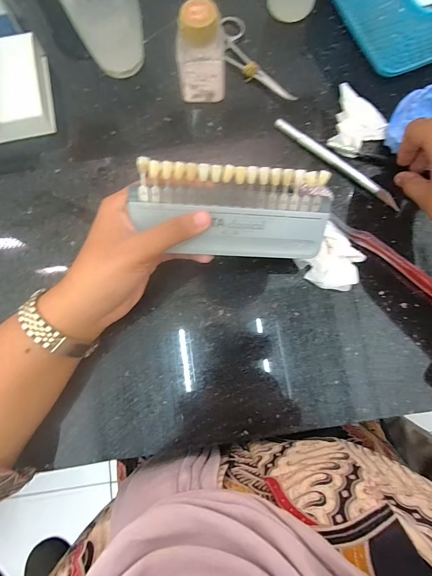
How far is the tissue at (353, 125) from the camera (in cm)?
29.0
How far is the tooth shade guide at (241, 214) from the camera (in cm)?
23.0
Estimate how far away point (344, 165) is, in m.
0.28
